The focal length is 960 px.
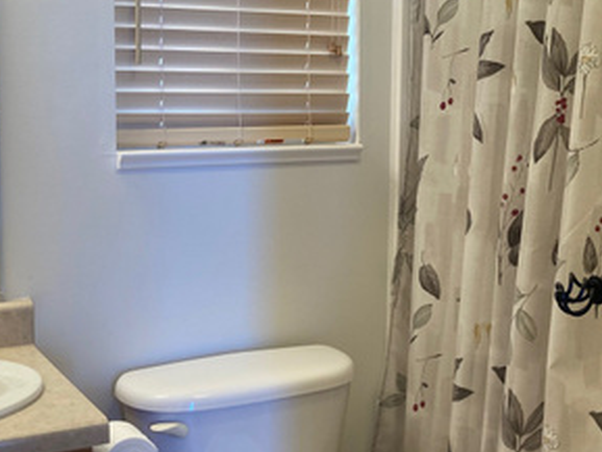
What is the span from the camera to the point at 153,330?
226cm

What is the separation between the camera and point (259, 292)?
236 centimetres

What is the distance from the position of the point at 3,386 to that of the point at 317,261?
0.84 m

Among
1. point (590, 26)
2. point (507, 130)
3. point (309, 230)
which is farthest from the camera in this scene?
point (309, 230)

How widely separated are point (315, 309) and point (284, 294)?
0.10 metres

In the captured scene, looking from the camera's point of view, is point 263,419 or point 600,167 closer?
point 600,167

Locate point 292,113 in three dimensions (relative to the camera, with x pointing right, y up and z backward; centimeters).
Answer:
(-2, 27, -236)

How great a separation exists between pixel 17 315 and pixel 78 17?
2.06 ft

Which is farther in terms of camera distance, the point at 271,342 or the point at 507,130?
the point at 271,342

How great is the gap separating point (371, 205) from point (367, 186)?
49mm

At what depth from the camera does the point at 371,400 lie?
253cm

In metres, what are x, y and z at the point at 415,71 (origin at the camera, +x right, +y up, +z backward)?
(0.29, 0.39, -2.39)

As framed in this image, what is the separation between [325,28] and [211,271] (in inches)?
25.5

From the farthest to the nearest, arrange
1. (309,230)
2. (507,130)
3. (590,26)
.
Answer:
(309,230) > (507,130) > (590,26)

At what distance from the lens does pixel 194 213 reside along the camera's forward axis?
2.26 meters

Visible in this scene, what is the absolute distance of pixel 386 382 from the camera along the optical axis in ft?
8.17

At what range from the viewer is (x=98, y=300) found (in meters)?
2.20

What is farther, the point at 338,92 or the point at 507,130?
the point at 338,92

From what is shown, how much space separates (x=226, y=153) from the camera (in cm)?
225

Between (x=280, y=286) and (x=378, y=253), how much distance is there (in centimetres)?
27

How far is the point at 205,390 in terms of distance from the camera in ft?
6.85

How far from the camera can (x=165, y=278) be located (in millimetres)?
2258

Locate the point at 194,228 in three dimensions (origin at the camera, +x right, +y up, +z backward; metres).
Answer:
(-0.24, 0.00, -2.26)
